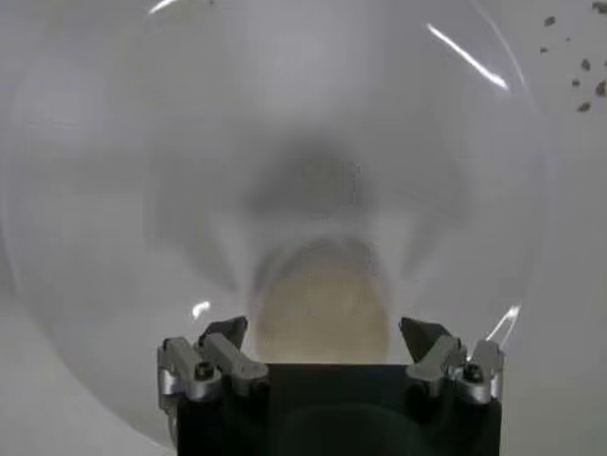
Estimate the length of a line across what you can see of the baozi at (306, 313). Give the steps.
Physical size ≈ 8.1 cm
Endpoints: (260, 313), (385, 313)
Size in the image = 385 - 260 = 125 px
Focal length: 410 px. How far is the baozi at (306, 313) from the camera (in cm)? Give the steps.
Depth = focal length × physical size / size in the image = 410 × 8.1 / 125 = 26.6 cm
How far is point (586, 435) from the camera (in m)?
0.290
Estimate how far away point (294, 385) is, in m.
0.154
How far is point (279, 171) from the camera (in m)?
0.258
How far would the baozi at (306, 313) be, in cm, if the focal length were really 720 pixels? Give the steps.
Depth = focal length × physical size / size in the image = 720 × 8.1 / 125 = 46.7 cm
